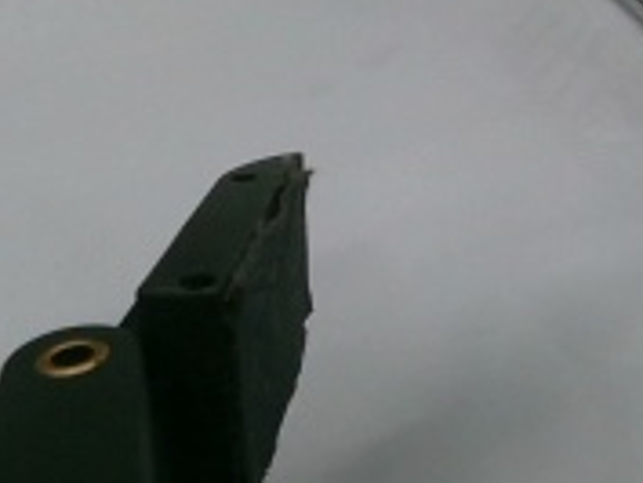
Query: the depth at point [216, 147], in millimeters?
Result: Close to 169 mm.
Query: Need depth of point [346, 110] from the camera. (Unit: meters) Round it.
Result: The camera is 0.18 m from point [346, 110].
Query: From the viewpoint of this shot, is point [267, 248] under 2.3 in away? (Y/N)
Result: N.
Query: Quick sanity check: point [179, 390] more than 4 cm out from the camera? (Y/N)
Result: Y.
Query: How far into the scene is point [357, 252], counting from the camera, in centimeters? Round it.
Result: Roughly 15 cm from the viewpoint.
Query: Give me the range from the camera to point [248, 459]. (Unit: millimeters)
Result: The camera is 74 mm from point [248, 459].
